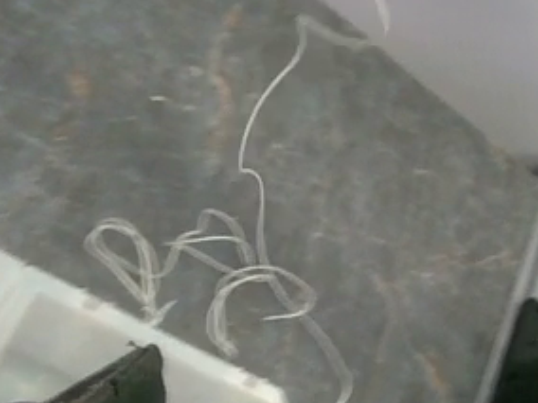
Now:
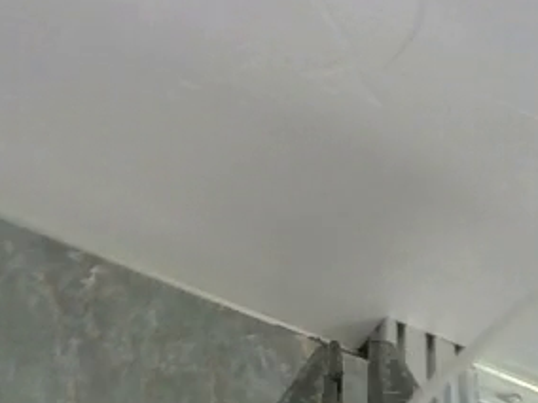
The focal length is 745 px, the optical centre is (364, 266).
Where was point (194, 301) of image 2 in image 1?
[421, 89]
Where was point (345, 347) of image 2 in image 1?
[520, 164]
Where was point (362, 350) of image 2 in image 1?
[534, 171]
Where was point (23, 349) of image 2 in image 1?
[308, 73]
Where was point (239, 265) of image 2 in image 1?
[459, 77]
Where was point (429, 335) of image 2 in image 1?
out of view
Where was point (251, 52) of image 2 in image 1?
out of view
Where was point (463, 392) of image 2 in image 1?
out of view
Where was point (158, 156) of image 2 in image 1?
out of view
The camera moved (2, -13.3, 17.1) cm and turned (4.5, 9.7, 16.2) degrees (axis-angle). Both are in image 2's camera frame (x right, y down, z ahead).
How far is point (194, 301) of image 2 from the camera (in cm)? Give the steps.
Same point in image 1: (421, 89)
Lens distortion: small
Corrected for the turn = (421, 89) rotated by (-4.5, -9.7, -16.2) degrees = (253, 157)
Shift in y = 157 - 301 = -144 px
Pixels from centre = 157 - 266 = -109 px
Depth = (focal length * move down - pixels from centre * move ahead) / shift = (745 * (-13.3) - (-109) * 17.1) / (-144) = (-9908.5 - (-1863.9)) / (-144) = -8044.6 / (-144) = 55.9 cm
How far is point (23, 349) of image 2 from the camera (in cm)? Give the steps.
Same point in image 1: (308, 73)
Lens distortion: small
Corrected for the turn = (308, 73) rotated by (-4.5, -9.7, -16.2) degrees = (137, 170)
Shift in y = 170 - 349 = -179 px
Pixels from centre = 170 - 266 = -96 px
Depth = (focal length * move down - pixels from centre * move ahead) / shift = (745 * (-13.3) - (-96) * 17.1) / (-179) = (-9908.5 - (-1641.6)) / (-179) = -8266.9 / (-179) = 46.2 cm
